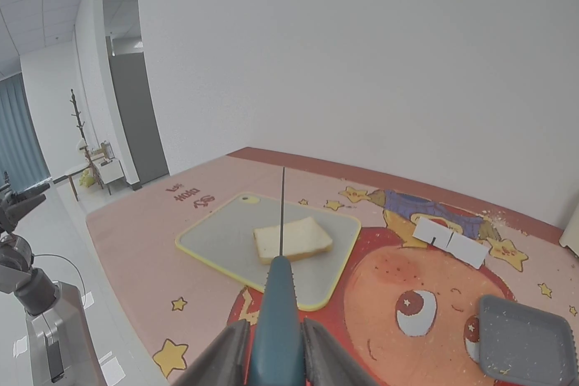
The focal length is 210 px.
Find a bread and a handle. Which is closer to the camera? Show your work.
Bread: pixel (292, 237), depth ≈ 30.5 cm
Handle: pixel (276, 317), depth ≈ 8.2 cm
Depths: 8.2 < 30.5
Answer: handle
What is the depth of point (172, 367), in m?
0.166
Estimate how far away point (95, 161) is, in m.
2.351
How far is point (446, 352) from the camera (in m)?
0.153
